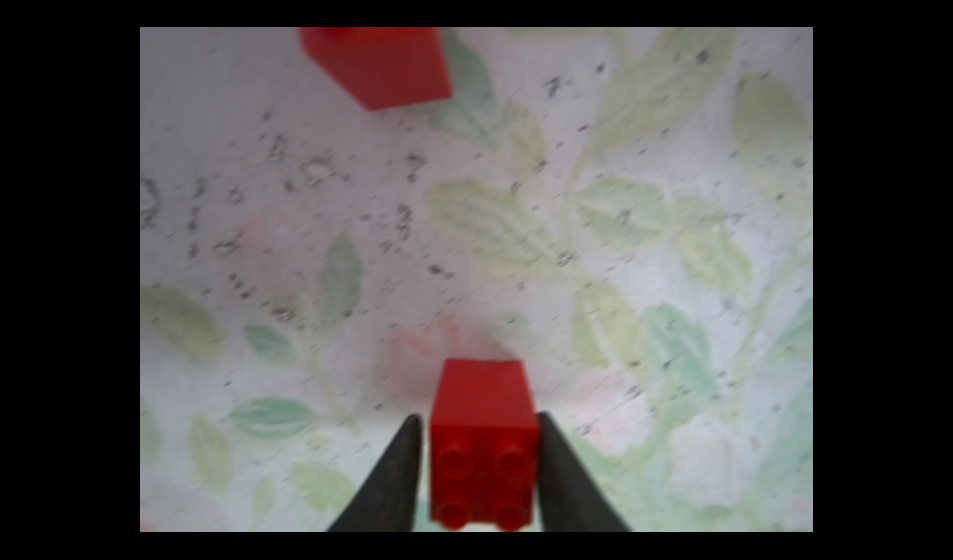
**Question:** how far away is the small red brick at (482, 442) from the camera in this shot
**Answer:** 0.080 meters

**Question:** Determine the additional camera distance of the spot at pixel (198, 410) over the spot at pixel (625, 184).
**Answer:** 0.023 meters

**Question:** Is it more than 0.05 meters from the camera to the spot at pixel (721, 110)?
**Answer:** yes

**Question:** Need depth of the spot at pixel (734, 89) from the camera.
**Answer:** 0.097 meters

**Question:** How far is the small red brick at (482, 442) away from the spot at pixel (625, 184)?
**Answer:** 0.096 meters

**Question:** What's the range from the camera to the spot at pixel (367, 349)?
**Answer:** 0.119 meters

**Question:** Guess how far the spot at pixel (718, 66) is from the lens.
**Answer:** 0.096 meters

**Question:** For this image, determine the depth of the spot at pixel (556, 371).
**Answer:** 0.118 meters

